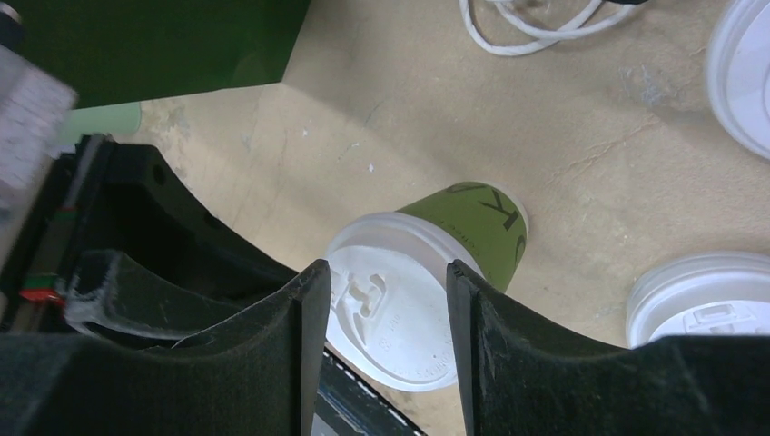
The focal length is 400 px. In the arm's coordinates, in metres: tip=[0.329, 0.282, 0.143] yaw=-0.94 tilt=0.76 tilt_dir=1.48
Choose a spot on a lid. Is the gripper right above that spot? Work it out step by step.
Lid: at (739, 47)
Spot straight below the gripper: (413, 246)
Error right in the picture ≈ 0.090 m
Error up in the picture ≈ 0.076 m
Picture right, in the arm's axes = (cos(yaw), sin(yaw)) = (cos(-0.94), sin(-0.94)) = (0.590, -0.808)
Picture up, in the arm's axes = (-sin(yaw), cos(yaw)) = (0.808, 0.590)
Move = error right × picture right + error up × picture up = 0.090 × (0.590, -0.808) + 0.076 × (0.808, 0.590) = (0.115, -0.028) m
New position = tip + move = (0.329, 0.282) + (0.115, -0.028) = (0.444, 0.254) m
Distance to move = √(0.115² + (-0.028)²) = 0.118 m
Lined up (within 0.02 m)? 0.118 ≥ 0.02, so no
